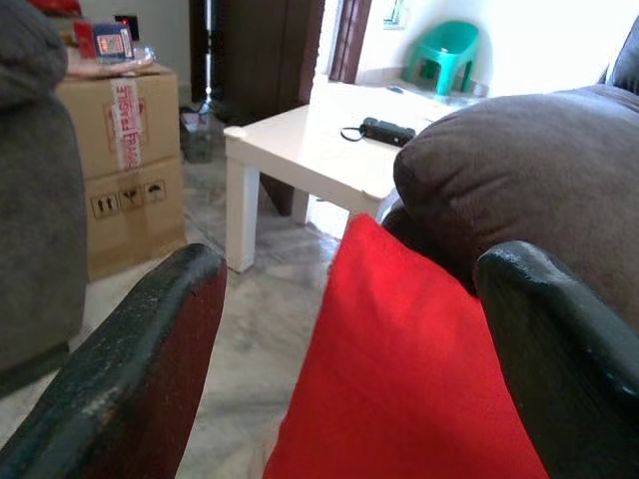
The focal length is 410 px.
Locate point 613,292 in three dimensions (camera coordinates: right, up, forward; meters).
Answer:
(0.200, -0.036, 0.274)

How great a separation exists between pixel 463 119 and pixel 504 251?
0.288 m

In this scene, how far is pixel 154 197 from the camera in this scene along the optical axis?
2.882 feet

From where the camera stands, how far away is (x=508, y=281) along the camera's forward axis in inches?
3.37

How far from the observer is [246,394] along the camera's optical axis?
73.0 cm

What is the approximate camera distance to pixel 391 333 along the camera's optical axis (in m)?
0.263

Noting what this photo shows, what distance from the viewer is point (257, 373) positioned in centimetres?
76.5

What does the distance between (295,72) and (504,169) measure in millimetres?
791

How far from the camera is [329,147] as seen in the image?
0.798m

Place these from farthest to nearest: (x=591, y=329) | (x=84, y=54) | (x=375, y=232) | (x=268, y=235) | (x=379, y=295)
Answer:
(x=268, y=235) → (x=84, y=54) → (x=375, y=232) → (x=379, y=295) → (x=591, y=329)

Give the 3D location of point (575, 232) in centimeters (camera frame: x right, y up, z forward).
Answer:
(17.9, 0.6, 28.2)

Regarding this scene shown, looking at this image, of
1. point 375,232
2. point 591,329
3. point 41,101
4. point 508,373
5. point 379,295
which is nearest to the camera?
point 591,329

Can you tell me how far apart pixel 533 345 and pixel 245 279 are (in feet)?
2.959

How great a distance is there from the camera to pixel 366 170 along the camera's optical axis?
73.9 centimetres

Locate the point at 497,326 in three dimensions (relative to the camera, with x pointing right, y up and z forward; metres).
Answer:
(0.039, -0.019, 0.090)

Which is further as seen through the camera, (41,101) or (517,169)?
(41,101)

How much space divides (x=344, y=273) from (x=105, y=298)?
72.0 cm

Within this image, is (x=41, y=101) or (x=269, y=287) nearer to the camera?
(x=41, y=101)

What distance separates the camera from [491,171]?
304 mm

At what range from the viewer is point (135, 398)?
56 mm

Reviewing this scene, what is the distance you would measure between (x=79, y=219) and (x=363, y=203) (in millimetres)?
434

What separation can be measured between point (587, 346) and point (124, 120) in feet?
2.770
